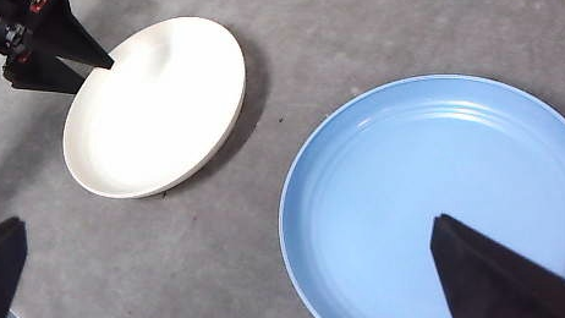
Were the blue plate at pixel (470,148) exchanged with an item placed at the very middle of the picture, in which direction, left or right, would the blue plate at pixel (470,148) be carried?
left
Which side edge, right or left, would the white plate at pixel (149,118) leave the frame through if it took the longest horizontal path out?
right
